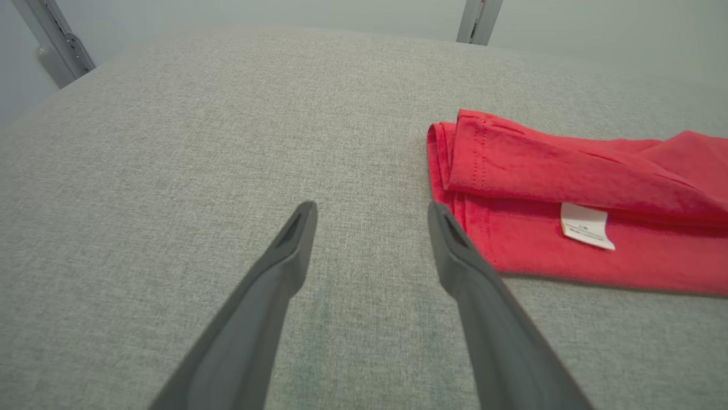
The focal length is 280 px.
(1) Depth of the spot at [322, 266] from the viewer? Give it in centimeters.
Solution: 14.2cm
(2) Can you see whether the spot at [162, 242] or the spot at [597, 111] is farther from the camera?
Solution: The spot at [597, 111]
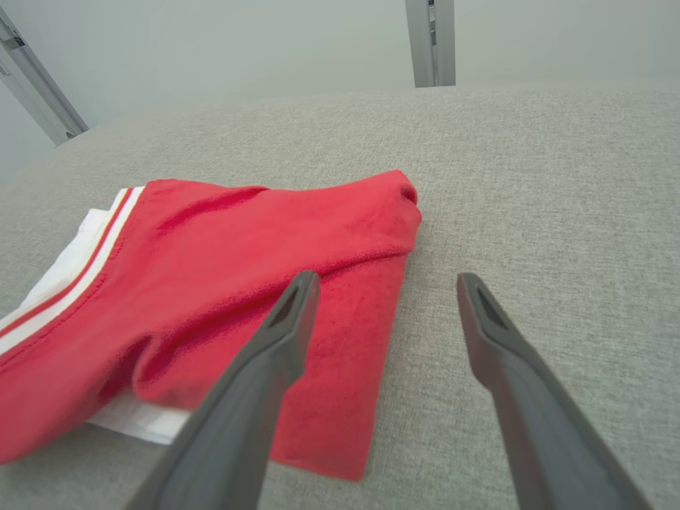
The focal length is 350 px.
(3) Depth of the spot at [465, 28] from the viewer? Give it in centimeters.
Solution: 55.3cm
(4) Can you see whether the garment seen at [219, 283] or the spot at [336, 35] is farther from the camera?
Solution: The spot at [336, 35]
